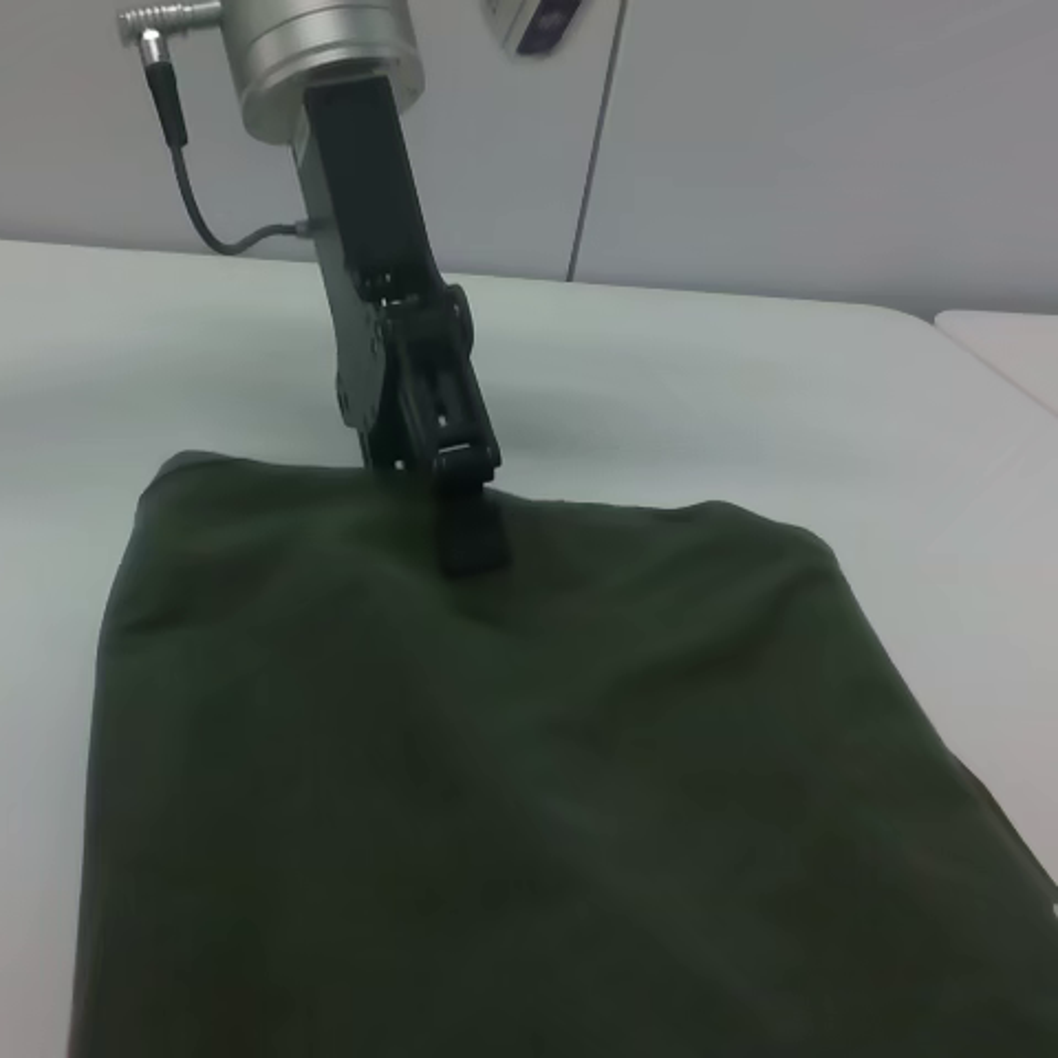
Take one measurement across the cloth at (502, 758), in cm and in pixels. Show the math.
Real size ≈ 23.7 cm
Edges: (91, 758), (951, 758)
Apparent size = 951 - 91 = 860 px
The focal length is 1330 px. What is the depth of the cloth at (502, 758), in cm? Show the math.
Depth = focal length · real size / apparent size = 1330 · 23.7 / 860 = 36.7 cm
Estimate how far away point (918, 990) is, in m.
0.299
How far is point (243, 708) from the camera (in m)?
0.358
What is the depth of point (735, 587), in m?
0.447
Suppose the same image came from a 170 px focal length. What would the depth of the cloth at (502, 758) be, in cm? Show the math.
Depth = focal length · real size / apparent size = 170 · 23.7 / 860 = 4.7 cm
